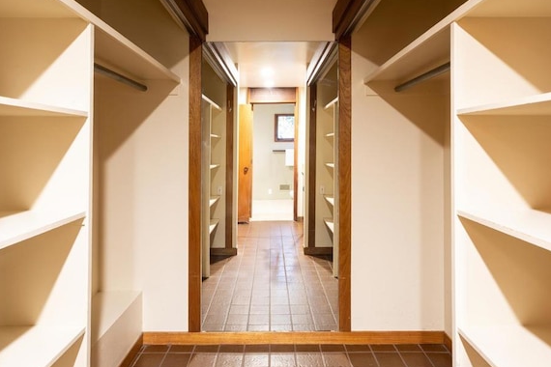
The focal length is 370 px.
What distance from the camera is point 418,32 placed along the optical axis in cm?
236

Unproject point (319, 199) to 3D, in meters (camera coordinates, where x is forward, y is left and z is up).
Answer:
(3.01, -0.36, -0.13)

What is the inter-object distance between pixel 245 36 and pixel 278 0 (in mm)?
315

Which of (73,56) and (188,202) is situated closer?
(73,56)

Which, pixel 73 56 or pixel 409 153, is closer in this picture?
pixel 73 56

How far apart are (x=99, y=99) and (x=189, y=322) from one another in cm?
154

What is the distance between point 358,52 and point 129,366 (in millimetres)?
2349

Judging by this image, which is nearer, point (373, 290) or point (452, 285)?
point (452, 285)

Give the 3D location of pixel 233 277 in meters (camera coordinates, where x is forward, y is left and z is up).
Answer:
(2.84, 0.32, -0.72)

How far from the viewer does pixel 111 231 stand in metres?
2.40

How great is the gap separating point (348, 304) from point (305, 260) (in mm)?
736

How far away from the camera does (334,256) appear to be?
105 inches

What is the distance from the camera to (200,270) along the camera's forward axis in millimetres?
2428

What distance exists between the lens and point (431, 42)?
4.90 ft

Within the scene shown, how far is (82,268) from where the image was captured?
125 centimetres

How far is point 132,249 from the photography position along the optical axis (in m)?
2.40

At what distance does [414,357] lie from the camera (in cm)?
225

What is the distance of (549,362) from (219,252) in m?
2.18

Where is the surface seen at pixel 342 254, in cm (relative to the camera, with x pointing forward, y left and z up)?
(241, -44, -46)

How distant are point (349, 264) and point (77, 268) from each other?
5.41 ft

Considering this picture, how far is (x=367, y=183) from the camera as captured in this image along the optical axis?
2403 mm
